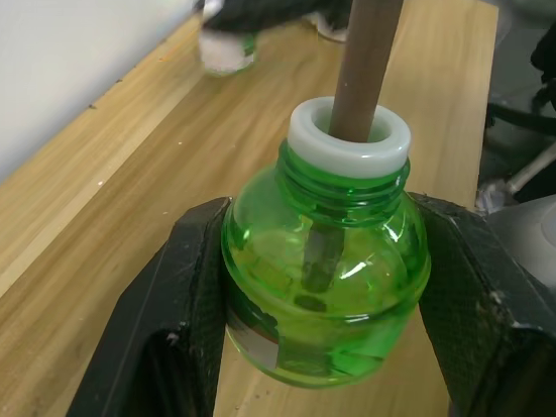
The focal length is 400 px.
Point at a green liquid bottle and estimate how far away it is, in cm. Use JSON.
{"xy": [324, 276], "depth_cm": 7.0}
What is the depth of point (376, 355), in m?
0.08
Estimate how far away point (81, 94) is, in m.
0.28
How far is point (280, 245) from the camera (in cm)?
7.1
